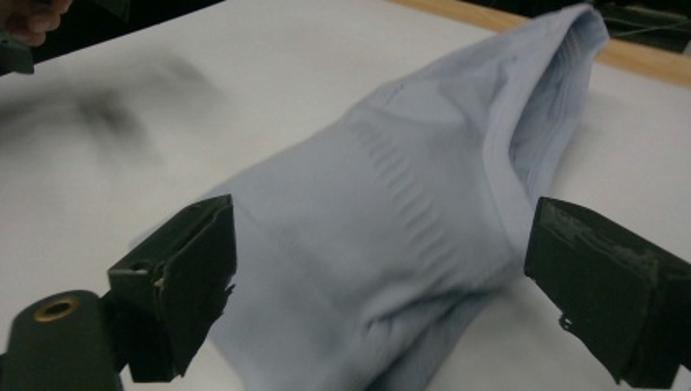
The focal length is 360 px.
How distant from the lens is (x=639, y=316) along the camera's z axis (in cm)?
6.2

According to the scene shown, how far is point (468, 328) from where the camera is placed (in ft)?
0.554

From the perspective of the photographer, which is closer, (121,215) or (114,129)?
(121,215)

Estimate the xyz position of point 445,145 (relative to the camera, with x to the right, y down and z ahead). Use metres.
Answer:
(0.051, -0.025, 0.180)

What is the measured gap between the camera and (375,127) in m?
0.190

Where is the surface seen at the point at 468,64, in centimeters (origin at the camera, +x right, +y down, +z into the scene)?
(8.1, -8.5, 23.1)

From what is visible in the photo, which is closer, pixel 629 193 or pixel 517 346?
pixel 517 346

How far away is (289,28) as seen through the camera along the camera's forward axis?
0.448 meters

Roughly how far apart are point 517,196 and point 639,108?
0.196 metres

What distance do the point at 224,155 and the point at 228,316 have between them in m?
0.146

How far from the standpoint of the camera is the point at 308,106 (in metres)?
0.319

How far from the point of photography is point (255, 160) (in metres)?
0.274

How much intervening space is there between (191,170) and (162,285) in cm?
23.4

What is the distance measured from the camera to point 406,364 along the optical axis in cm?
15.9

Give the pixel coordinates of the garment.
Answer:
(391,227)

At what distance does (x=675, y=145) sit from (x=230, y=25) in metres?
0.490

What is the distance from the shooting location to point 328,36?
42.0 centimetres

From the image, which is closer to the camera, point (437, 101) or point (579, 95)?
point (437, 101)
